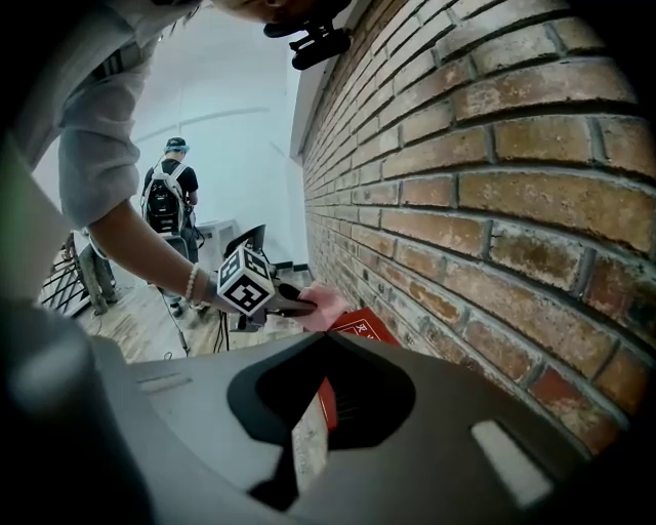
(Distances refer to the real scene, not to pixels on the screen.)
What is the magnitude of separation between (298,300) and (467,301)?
0.293m

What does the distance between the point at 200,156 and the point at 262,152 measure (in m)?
0.845

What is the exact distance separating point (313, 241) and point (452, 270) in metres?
1.309

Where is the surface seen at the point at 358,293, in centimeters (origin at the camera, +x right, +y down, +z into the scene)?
(10.9, 13.6, 55.3)

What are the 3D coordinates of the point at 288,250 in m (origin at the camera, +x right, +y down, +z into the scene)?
(-0.538, -0.082, 2.036)

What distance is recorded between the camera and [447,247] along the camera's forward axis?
199 millimetres

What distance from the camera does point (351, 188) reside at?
51.0cm

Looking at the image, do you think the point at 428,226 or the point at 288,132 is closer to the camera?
the point at 428,226

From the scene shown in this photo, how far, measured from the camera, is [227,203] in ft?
5.526

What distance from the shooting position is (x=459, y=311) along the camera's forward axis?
182mm

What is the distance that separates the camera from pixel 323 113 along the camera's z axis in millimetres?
675

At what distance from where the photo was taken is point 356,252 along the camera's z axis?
0.533 m

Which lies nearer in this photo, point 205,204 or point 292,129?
point 292,129

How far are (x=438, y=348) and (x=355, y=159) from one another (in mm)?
536

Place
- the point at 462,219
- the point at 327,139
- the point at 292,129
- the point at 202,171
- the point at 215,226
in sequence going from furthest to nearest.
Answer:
the point at 202,171
the point at 215,226
the point at 292,129
the point at 327,139
the point at 462,219

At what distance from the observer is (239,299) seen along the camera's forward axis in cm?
21.4

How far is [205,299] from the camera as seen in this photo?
214 mm
